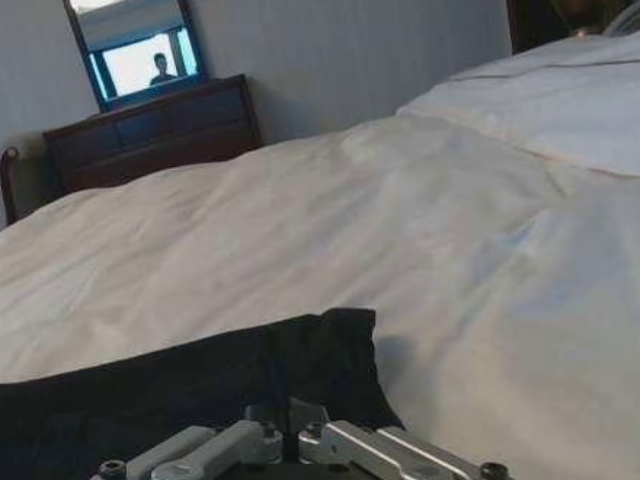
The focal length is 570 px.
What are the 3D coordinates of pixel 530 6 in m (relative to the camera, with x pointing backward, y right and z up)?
(-3.392, 1.149, 1.285)

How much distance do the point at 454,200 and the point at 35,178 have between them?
9.764 ft

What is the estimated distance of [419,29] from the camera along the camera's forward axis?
3547 millimetres

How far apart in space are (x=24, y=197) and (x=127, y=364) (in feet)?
9.76

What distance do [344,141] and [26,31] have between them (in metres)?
2.85

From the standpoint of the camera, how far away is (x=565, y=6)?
2.33 metres

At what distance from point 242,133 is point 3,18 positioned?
1.65 meters

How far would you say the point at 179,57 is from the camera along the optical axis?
343.0 cm

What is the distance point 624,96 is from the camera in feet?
2.17

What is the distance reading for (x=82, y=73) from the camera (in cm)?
341.3

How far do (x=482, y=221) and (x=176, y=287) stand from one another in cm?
30.7

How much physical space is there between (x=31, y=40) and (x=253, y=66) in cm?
134.7

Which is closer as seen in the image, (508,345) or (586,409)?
(586,409)

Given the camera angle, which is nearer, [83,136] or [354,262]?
[354,262]

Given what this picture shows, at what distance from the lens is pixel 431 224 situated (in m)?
0.60

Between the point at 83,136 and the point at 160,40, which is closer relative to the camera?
the point at 83,136

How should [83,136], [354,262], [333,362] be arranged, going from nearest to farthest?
[333,362] < [354,262] < [83,136]

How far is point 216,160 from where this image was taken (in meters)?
3.12

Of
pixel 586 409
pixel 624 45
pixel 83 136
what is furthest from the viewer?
pixel 83 136

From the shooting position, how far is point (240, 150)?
312.4 cm

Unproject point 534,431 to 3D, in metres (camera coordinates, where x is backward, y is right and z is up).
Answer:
(-0.281, 0.103, -0.093)

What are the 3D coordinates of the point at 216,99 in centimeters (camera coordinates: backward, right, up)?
(-305.2, -55.7, 74.4)

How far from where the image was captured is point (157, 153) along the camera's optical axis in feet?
10.14
